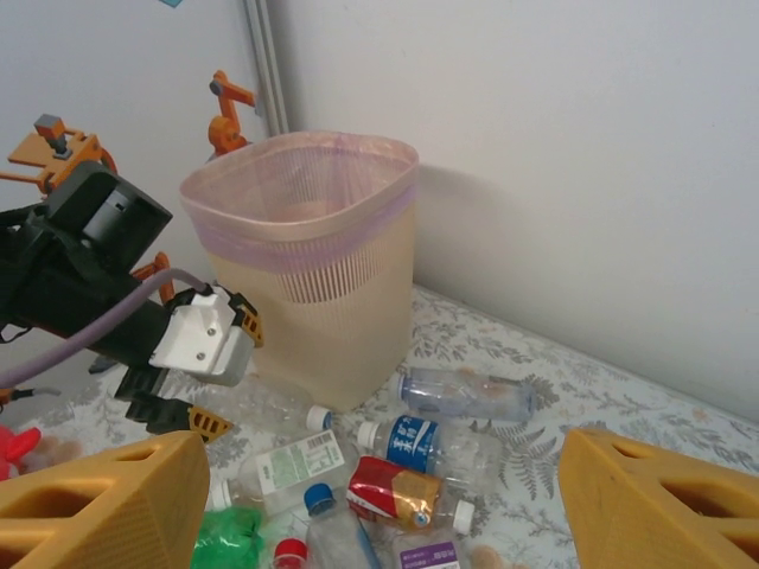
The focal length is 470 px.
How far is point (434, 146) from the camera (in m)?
0.745
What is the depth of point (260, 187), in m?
0.665
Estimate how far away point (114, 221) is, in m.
0.336
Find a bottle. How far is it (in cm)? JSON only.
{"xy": [336, 538], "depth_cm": 47.1}
